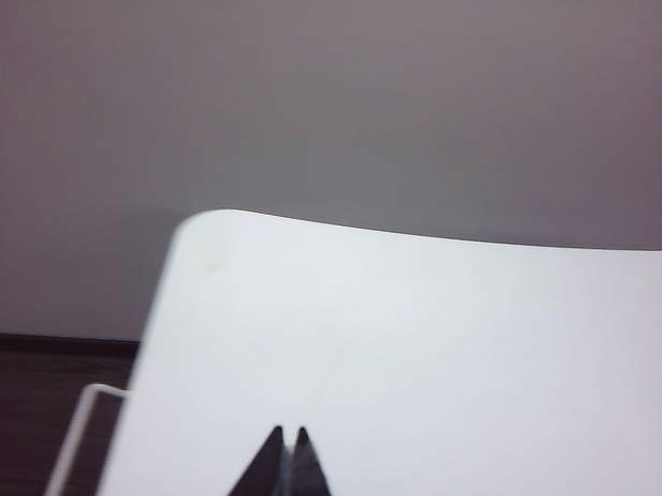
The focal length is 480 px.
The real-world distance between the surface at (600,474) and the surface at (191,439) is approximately 26.3 centimetres.
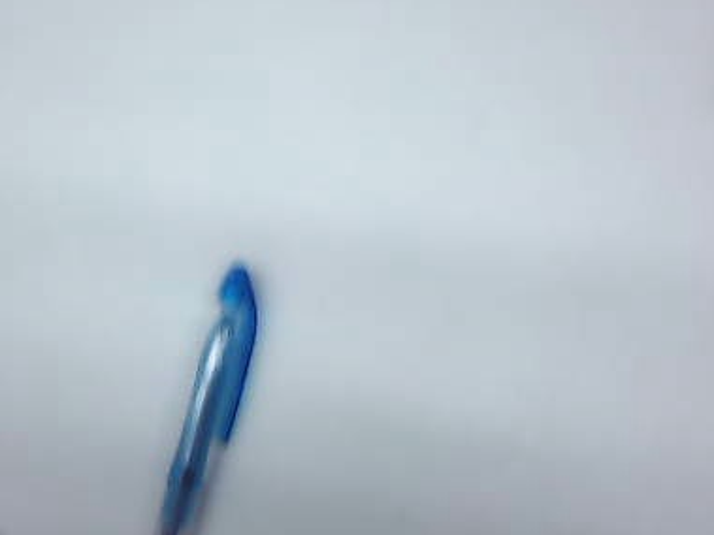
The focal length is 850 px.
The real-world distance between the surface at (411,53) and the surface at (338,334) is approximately 9.3 centimetres.
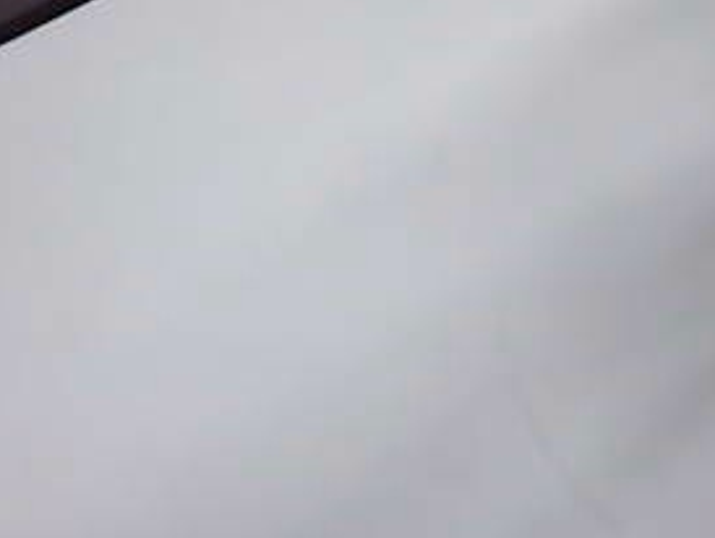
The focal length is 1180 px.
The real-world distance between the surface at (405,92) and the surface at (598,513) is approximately 15.1 centimetres.
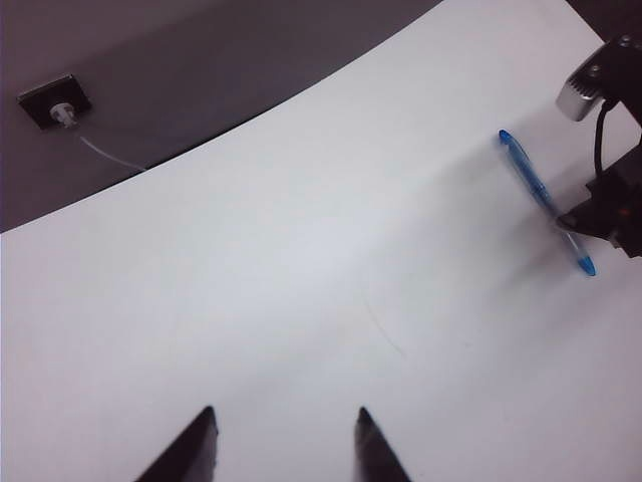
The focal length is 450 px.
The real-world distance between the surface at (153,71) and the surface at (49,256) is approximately 53.6 centimetres.
